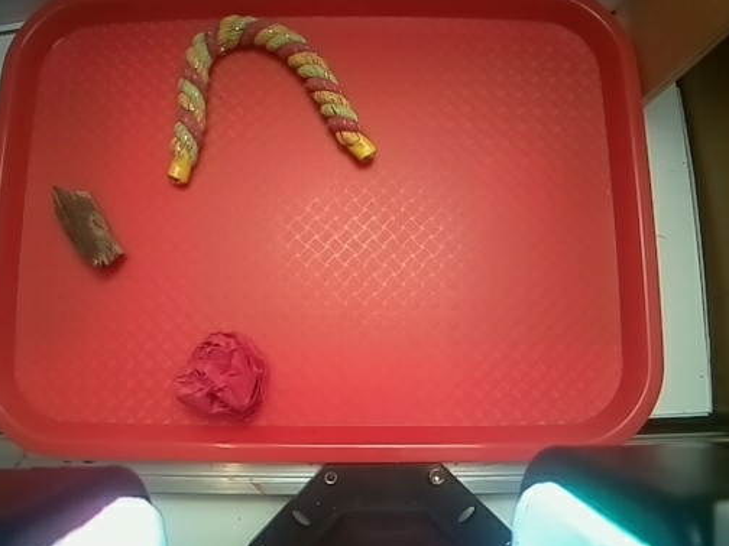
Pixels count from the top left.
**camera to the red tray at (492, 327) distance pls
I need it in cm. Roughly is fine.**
About 29 centimeters.

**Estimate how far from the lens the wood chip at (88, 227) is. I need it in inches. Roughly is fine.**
The depth is 11 inches.

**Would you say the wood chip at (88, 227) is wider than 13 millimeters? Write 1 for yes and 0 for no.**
1

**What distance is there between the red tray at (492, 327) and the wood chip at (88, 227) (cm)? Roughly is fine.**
Close to 25 centimeters.

